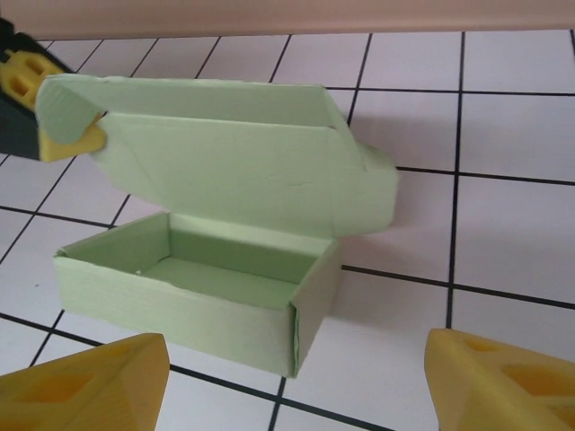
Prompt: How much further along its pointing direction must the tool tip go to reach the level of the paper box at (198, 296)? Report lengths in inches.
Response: That'd be 2.7 in.

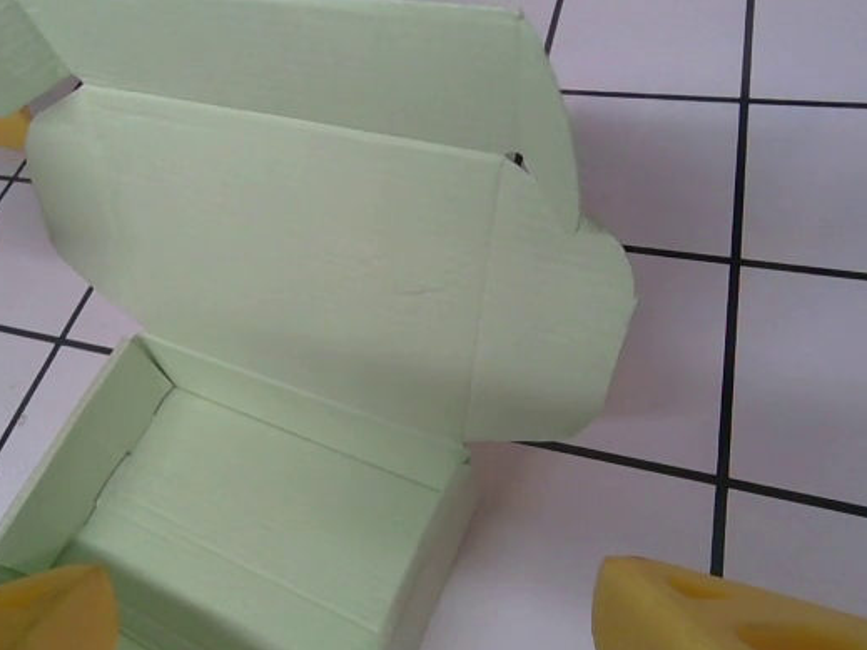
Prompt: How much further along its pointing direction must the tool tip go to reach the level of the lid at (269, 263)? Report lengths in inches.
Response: That'd be 5.4 in.

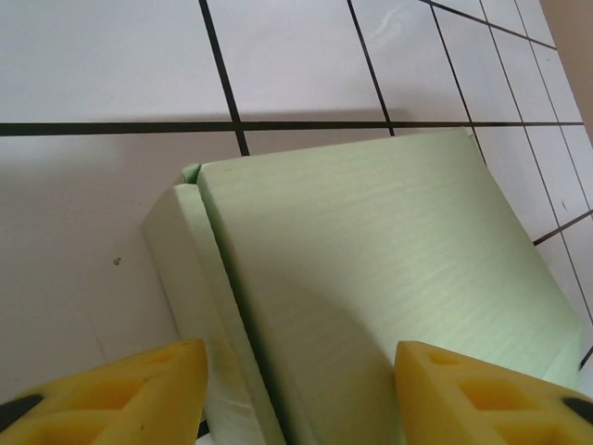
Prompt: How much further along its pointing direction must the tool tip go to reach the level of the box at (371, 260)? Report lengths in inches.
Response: That'd be 0.9 in.

